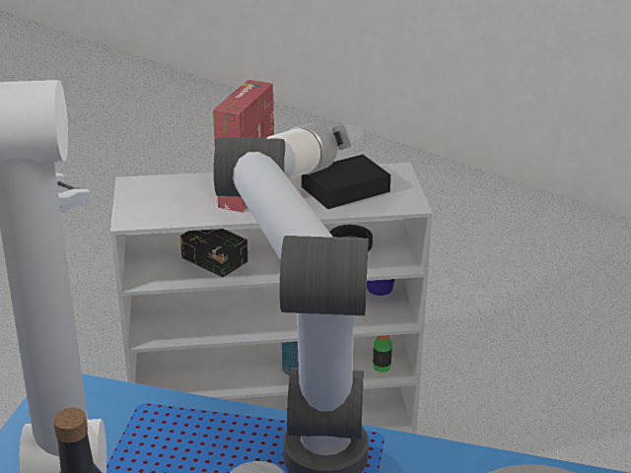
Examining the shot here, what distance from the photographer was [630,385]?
290.4 cm

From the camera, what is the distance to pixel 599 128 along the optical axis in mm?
3642

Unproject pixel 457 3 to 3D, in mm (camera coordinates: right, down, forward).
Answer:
(528, -864, 3798)

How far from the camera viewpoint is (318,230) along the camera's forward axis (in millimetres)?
1164

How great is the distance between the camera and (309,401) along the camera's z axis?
4.111 ft

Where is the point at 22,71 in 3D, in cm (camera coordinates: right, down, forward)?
(-140.0, -78.8, 489.4)

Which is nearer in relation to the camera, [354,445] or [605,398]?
[354,445]

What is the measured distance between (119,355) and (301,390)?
1.846m

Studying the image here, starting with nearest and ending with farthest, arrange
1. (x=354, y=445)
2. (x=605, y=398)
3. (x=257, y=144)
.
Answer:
1. (x=354, y=445)
2. (x=257, y=144)
3. (x=605, y=398)

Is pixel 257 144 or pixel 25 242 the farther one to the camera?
pixel 257 144

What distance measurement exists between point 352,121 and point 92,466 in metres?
3.469

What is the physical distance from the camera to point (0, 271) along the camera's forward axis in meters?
3.399

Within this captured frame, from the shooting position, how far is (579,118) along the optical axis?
367.8cm

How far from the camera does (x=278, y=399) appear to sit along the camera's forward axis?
2.599 metres

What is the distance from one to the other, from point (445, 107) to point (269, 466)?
3008 millimetres

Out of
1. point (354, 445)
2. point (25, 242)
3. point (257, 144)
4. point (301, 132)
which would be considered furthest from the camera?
point (301, 132)

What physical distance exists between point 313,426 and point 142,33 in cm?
400.5

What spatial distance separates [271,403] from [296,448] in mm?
1287

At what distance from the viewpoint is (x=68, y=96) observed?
182.87 inches

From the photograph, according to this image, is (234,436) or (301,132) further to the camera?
(301,132)

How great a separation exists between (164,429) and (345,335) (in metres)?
0.363

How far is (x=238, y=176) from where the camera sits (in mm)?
1383

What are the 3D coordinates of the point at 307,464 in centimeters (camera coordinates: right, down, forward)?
(-1.1, 28.7, 128.8)
